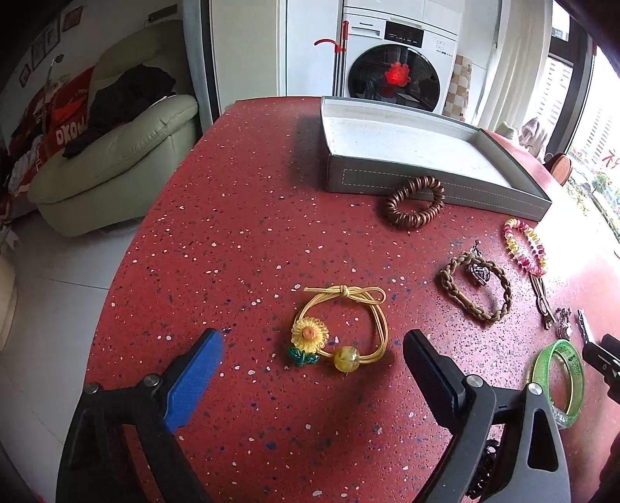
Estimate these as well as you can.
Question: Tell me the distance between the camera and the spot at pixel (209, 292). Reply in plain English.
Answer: Around 14.3 cm.

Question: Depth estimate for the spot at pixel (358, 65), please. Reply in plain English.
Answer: Looks like 84.5 cm.

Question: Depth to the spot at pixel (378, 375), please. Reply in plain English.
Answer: About 11.4 cm from the camera.

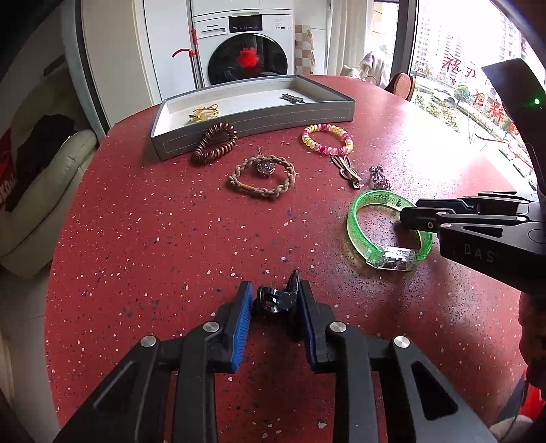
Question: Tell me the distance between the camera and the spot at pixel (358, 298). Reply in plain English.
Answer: Around 12.6 cm.

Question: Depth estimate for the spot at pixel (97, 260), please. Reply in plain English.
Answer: Looks like 14.9 cm.

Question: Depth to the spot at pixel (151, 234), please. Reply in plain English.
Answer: About 16.3 cm from the camera.

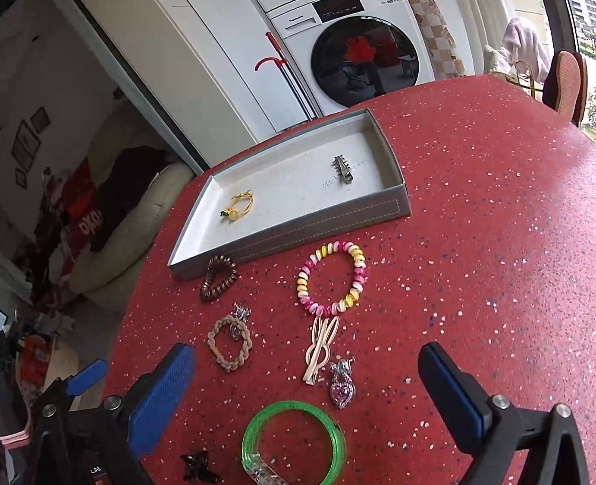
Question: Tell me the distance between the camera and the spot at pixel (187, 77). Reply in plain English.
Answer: Around 83.3 cm.

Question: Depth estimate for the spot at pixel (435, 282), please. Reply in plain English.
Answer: Looks like 17.9 cm.

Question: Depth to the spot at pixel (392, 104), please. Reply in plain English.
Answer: About 40.7 cm from the camera.

